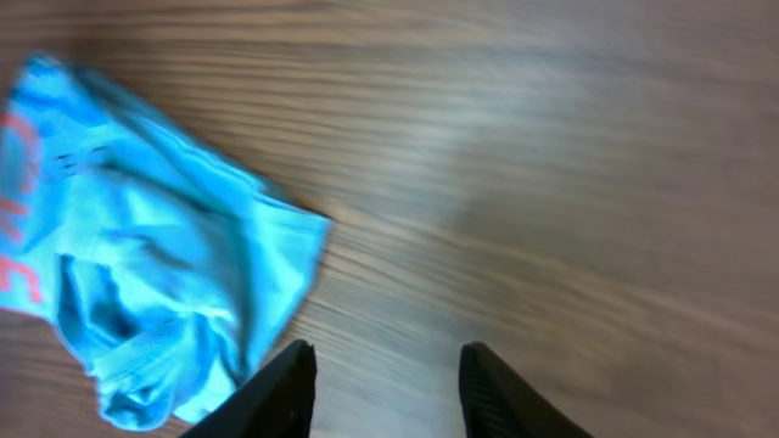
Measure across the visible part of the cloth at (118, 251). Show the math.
Real span ≈ 16.1 cm
Edge pixels: (62, 341), (191, 137)
Span in the image = sqrt((191 - 62)^2 + (341 - 137)^2) = 241 px
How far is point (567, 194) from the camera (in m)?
0.228
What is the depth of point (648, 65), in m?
0.210
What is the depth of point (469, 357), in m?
0.088
